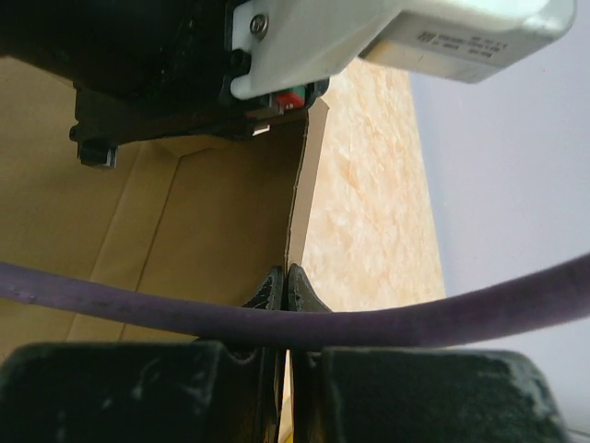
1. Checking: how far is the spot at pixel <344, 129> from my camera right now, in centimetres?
43.8
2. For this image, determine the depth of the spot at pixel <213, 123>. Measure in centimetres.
11.2
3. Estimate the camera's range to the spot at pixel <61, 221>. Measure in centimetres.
20.6
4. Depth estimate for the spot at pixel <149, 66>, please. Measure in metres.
0.101
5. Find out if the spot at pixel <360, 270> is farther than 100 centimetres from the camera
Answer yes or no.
no
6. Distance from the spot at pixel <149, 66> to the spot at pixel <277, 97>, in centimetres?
3.9
